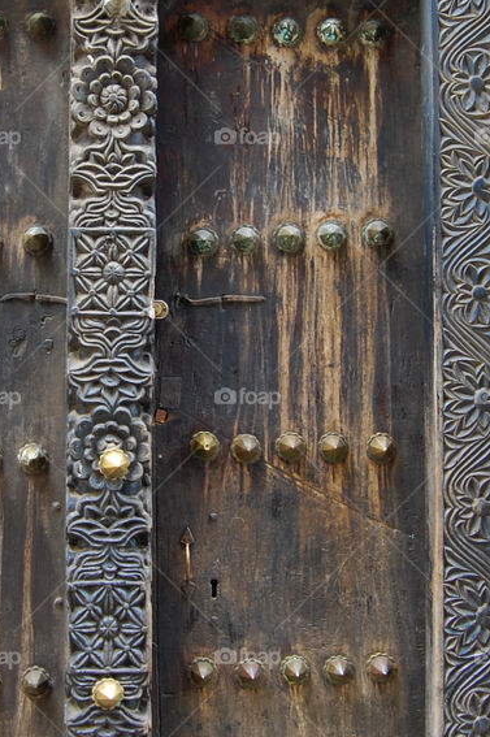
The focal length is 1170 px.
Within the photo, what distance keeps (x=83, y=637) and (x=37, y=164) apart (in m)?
1.03

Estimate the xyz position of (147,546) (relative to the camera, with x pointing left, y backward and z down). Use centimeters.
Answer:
(20, -239, 36)

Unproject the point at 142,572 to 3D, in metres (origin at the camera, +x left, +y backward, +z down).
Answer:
(0.21, -2.38, 0.41)

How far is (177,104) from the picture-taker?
8.53 feet

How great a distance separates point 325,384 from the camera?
103 inches

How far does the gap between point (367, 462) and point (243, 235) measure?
1.86 ft

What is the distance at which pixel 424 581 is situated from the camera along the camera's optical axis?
8.51ft

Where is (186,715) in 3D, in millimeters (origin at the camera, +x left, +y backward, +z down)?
(130, -2570, 753)

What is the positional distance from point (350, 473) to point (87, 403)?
62cm

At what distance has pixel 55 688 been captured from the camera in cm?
254

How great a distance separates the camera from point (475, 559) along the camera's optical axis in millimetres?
2452

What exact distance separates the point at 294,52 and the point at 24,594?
1.35 m

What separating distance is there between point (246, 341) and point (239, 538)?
44 cm

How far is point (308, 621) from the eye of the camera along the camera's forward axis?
8.53 feet

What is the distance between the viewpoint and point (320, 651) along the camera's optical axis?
8.54 feet

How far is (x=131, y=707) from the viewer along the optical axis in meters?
2.37

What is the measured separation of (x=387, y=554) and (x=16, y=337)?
94 cm

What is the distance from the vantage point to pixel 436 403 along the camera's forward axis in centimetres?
247
